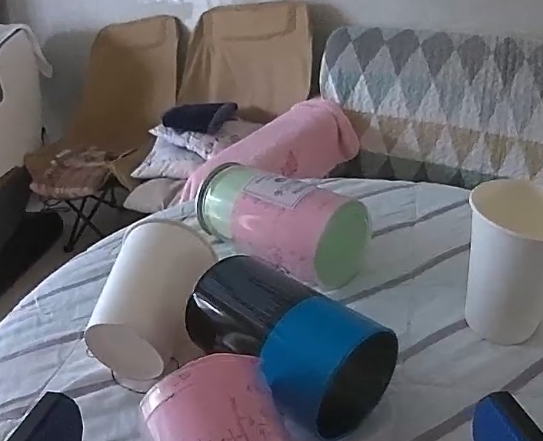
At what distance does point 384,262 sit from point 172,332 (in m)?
0.18

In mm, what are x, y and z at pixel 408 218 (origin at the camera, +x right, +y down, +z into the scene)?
(124, -2, 421)

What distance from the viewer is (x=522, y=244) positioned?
0.23 metres

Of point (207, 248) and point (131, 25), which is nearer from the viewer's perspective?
point (207, 248)

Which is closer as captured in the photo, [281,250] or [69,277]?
[281,250]

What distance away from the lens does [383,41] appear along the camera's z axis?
1.33m

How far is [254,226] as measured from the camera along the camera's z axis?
1.164 feet

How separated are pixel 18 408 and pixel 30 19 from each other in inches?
98.82

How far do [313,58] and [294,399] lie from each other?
1431mm

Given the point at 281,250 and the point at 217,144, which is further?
the point at 217,144

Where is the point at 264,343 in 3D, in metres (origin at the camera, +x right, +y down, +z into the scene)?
(-0.003, 0.060, 0.225)

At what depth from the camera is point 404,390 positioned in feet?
0.81

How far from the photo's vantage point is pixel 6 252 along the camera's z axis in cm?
167.2

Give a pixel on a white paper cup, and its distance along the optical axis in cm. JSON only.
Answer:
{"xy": [147, 303], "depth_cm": 26.5}

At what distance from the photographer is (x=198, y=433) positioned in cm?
16.9

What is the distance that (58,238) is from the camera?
6.475 feet

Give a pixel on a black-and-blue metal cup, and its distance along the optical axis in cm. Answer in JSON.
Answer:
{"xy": [293, 353], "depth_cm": 21.4}

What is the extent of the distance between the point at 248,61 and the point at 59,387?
1484mm

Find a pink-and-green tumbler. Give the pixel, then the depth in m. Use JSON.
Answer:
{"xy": [285, 222], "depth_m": 0.334}

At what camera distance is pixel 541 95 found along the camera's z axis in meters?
1.11
